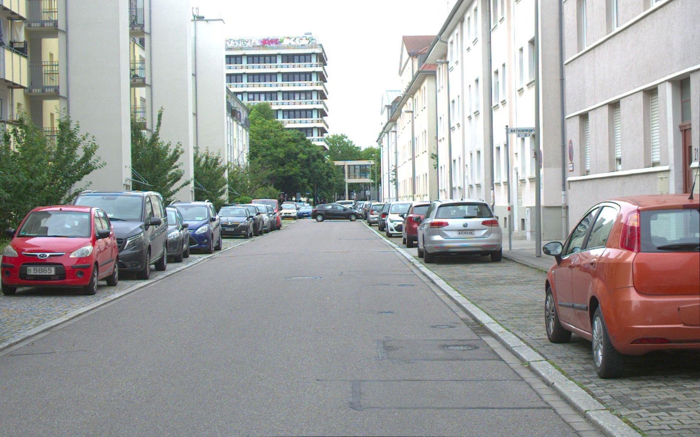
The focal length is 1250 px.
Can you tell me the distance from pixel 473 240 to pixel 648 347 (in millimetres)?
18398

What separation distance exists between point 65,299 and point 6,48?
2780 centimetres

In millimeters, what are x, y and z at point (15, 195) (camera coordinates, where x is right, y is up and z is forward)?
(-10058, 577, 37822)

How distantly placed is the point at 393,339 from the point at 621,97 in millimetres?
15051

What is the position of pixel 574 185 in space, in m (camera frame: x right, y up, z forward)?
(6.97, 0.86, 38.41)

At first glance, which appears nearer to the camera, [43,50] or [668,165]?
[668,165]

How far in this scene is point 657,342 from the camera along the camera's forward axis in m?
9.61

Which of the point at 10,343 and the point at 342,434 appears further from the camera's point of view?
the point at 10,343

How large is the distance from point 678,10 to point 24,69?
31.1 metres

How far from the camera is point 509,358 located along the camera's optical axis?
1212 cm

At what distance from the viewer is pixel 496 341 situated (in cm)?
1368

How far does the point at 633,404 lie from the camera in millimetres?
9138

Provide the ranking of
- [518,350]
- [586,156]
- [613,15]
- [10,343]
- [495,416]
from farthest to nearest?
[586,156] → [613,15] → [10,343] → [518,350] → [495,416]

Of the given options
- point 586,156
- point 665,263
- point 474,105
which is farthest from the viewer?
point 474,105

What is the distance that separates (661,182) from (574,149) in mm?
14622

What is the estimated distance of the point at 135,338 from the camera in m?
14.8

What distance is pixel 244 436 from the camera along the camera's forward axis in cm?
816

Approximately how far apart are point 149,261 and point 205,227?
12.8 metres

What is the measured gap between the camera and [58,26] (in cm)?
5241

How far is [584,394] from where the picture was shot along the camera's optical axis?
9.69 m

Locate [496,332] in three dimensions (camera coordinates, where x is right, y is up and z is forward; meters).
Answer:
(1.71, -1.36, 14.34)

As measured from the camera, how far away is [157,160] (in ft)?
202

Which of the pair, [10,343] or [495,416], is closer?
[495,416]
